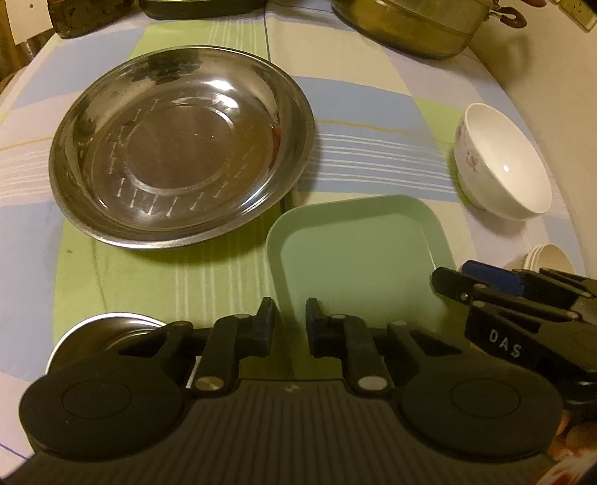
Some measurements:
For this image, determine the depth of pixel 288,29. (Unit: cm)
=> About 30.3 centimetres
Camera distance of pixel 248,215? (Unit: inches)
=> About 6.4 inches
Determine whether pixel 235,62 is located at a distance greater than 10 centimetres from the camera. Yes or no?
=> Yes
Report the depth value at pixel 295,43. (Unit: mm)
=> About 289 millimetres
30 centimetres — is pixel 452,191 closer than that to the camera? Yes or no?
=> Yes
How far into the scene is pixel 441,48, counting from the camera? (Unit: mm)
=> About 298 millimetres
